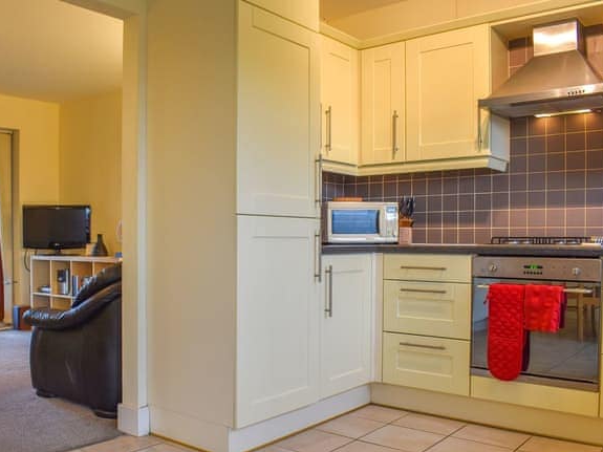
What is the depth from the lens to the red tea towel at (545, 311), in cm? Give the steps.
Opposite edges: (545, 284), (545, 332)
Physical size across the view ≈ 23.1 cm
Apparent size = 332 - 284 = 48 px
Focal length ≈ 610 px
Distance = focal length * physical size / apparent size = 610 * 23.1 / 48 = 293.6 cm
